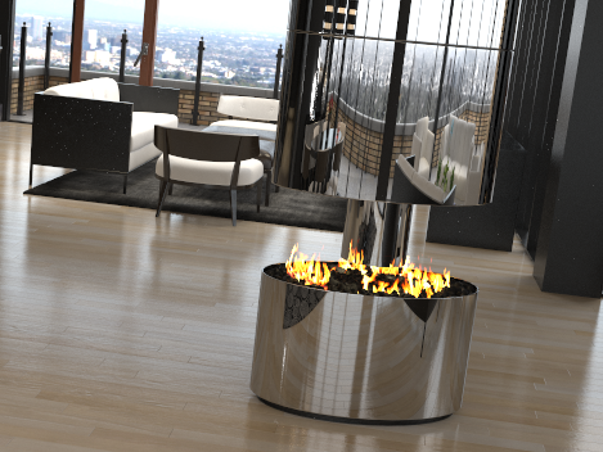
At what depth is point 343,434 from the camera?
4.35 metres

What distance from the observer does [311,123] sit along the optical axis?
428 cm

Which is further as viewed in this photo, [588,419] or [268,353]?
[588,419]

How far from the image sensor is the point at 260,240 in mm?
7861

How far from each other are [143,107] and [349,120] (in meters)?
6.93

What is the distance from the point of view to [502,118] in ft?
14.7

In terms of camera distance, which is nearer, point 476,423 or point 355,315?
point 355,315

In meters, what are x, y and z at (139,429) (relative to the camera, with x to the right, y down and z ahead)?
(-0.60, 0.75, 4.14)

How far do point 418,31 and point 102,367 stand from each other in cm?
192

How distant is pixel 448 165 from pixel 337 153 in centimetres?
42

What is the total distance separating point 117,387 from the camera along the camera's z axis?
4572 millimetres

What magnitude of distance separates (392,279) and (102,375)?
1.28 metres

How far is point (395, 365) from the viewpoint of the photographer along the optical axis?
4.43 m

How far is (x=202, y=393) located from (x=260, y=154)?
4675mm

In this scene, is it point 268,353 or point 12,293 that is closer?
point 268,353

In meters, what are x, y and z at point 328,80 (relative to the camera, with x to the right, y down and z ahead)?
(0.10, -0.54, 4.23)

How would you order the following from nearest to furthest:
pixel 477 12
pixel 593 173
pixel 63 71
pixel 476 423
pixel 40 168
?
pixel 477 12 → pixel 476 423 → pixel 593 173 → pixel 40 168 → pixel 63 71

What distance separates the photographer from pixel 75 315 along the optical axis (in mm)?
5531

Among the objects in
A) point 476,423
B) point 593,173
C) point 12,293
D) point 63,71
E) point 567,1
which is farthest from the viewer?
point 63,71

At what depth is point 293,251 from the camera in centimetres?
457

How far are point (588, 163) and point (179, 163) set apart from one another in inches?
114

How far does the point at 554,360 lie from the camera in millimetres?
5712

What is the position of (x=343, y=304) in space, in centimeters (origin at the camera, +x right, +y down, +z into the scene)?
(16, 30, 436)
